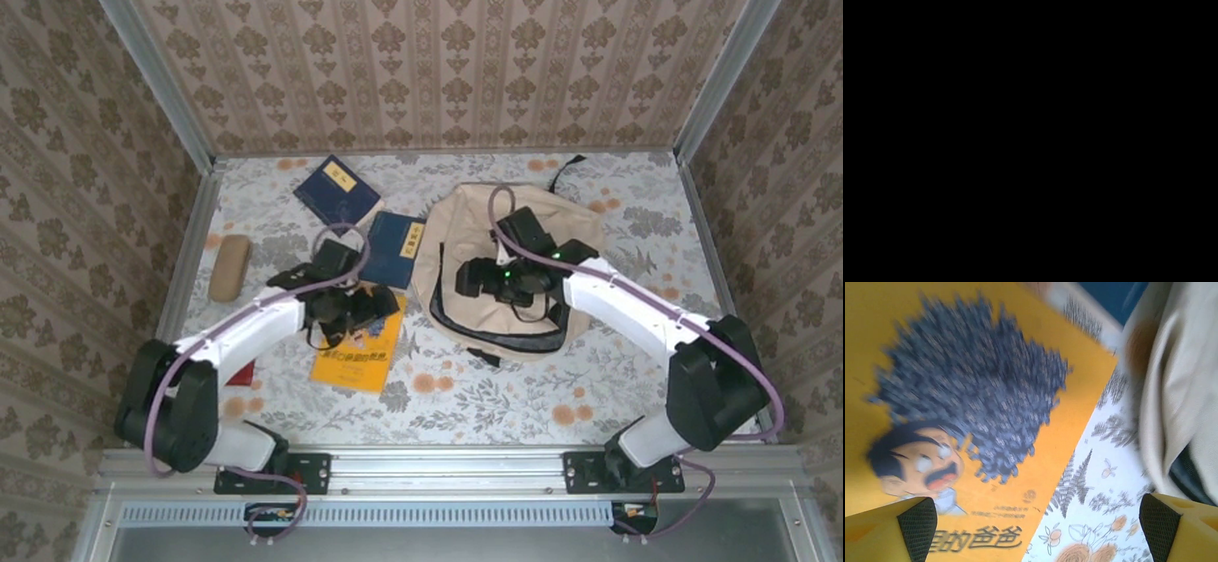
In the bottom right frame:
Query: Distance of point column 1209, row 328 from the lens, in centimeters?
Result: 15.0 centimeters
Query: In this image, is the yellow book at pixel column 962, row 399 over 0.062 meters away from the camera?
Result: yes
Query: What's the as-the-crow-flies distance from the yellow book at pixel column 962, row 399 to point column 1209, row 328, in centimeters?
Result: 16.5 centimeters
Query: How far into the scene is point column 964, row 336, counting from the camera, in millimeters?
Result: 109 millimeters
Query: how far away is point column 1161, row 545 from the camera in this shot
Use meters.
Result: 0.080 meters
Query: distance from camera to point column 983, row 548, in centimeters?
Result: 14.5 centimeters
